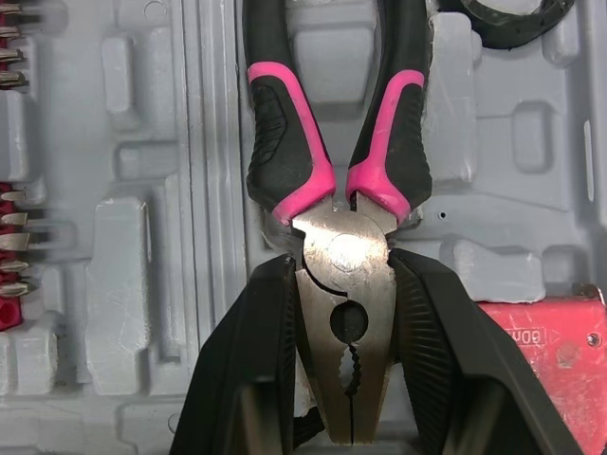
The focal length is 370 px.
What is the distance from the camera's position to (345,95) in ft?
0.416

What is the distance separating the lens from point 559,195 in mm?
122

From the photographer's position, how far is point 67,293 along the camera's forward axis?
12.4cm

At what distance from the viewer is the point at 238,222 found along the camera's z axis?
11.9 cm

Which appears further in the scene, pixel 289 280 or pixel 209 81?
pixel 209 81

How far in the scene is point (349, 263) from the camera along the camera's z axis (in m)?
0.090

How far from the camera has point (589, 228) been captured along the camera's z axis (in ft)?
0.391

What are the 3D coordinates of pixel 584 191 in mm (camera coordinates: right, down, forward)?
(89, -12, 119)

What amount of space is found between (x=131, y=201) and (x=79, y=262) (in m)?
0.030

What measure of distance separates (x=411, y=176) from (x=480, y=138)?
47 millimetres

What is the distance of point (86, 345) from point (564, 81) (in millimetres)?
177

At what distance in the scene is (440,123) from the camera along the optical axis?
0.391 ft

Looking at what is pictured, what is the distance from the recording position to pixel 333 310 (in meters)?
0.090

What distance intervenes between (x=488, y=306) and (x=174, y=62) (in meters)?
0.128

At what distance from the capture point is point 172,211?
118mm

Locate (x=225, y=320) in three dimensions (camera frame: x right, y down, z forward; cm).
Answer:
(-1.6, 1.8, 7.1)

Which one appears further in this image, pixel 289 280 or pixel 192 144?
pixel 192 144

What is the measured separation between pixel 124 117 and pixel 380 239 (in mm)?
95

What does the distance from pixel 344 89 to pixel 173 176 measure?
0.064 m

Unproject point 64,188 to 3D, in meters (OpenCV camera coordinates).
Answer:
(-0.083, -0.014, 0.126)

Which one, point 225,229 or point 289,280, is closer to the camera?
point 289,280
